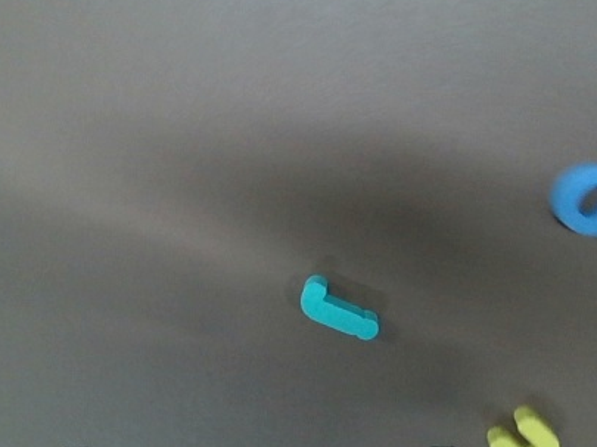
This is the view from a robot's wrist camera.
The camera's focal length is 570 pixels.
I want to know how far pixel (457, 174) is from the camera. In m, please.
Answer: It's 0.203 meters away.
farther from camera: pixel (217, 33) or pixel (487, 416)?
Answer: I'd go with pixel (487, 416).
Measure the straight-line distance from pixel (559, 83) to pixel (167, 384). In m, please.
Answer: I'd say 0.189 meters.
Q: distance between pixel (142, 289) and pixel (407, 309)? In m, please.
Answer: Around 0.105 meters, point to point.
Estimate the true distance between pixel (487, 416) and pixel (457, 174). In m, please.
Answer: I'd say 0.103 meters.
